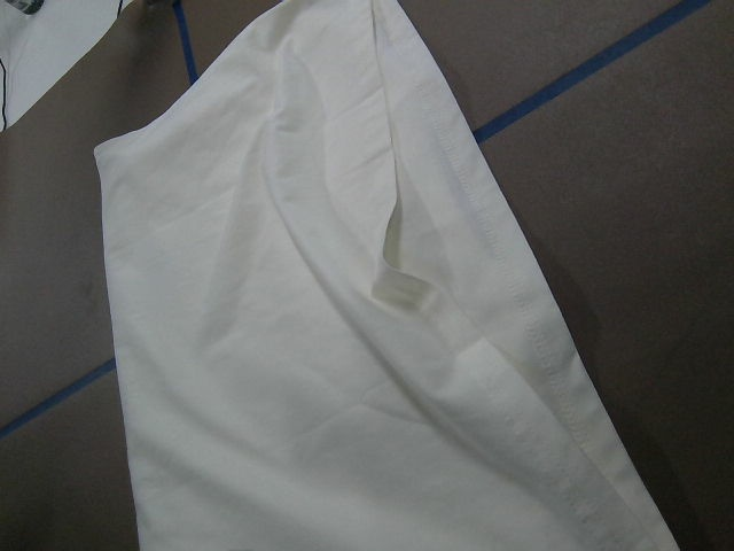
(1) How far does the camera sit from point column 90, row 517? Tell me briefly.
Solution: Close to 41.9cm.
(2) Which is at less depth: point column 138, row 107 or point column 490, row 366? Tell me briefly.
Solution: Point column 490, row 366 is closer.
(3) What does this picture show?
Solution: A piece of white fabric with folds and stitched seams is lying on a brown surface marked with blue lines.
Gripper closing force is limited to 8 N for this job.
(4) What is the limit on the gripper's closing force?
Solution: The closing force is limited to 8 N.
(5) does the camera sit more than 70cm from the point at pixel column 287, row 344
Solution: No.
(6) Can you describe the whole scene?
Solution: A large piece of white cloth, creased and partly folded over, covers much of the view. It lies on a dark brown surface crossed by straight blue lines. In the top left corner there is a white area with a thin dark line and part of a dark object.
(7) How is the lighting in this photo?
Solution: The lighting is rather dim, especially toward the bottom of the photo.
